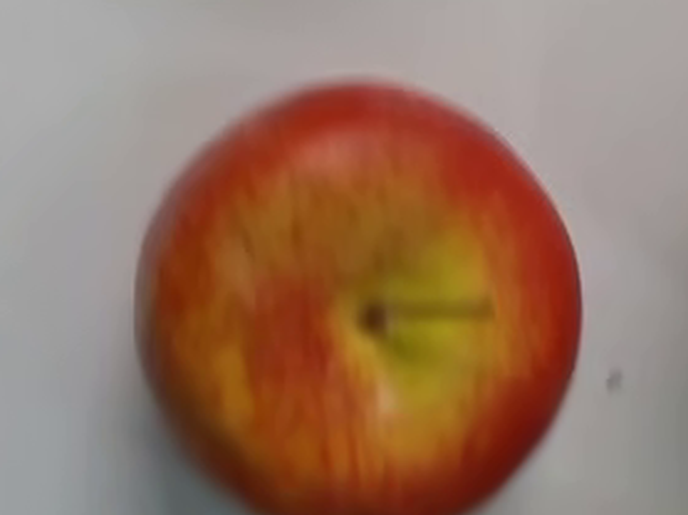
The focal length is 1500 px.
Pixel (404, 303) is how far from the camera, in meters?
0.245m
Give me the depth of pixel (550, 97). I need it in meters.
0.320m
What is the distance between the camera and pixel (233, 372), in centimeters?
23.8cm
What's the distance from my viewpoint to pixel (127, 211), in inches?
12.1in
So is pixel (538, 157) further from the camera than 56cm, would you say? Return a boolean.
false
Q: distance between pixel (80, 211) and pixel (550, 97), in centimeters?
10.0cm
